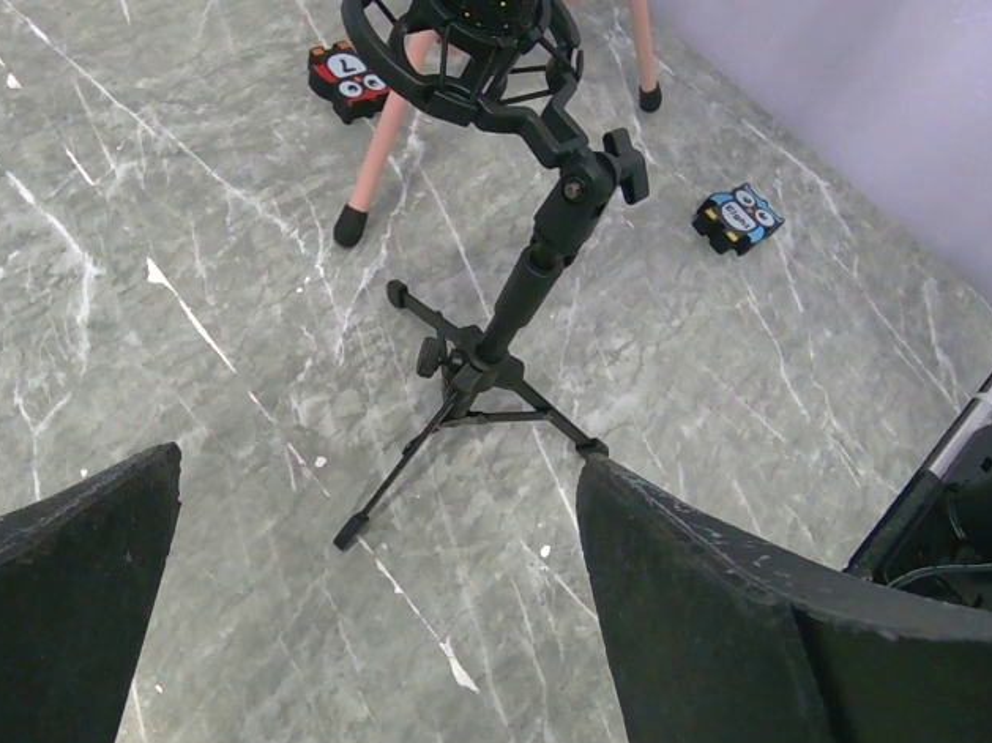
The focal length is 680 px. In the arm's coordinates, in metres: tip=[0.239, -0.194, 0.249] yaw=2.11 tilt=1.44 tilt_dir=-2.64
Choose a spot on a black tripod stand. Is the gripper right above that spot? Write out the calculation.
Black tripod stand: pixel (464, 354)
Going straight down, the gripper lands at: (290, 653)
Error right in the image ≈ 0.073 m
Error up in the image ≈ 0.142 m
Image right, in the arm's axes = (cos(yaw), sin(yaw)) = (cos(2.11), sin(2.11)) = (-0.513, 0.858)
Image up, in the arm's axes = (-sin(yaw), cos(yaw)) = (-0.858, -0.513)
Move = error right × image right + error up × image up = 0.073 × (-0.513, 0.858) + 0.142 × (-0.858, -0.513) = (-0.159, -0.010) m
Target = tip + move = (0.239, -0.194) + (-0.159, -0.010) = (0.080, -0.204) m
Length of the move = √((-0.159)² + (-0.010)²) = 0.159 m
Lined up (within 0.02 m)? 0.159 ≥ 0.02, so no
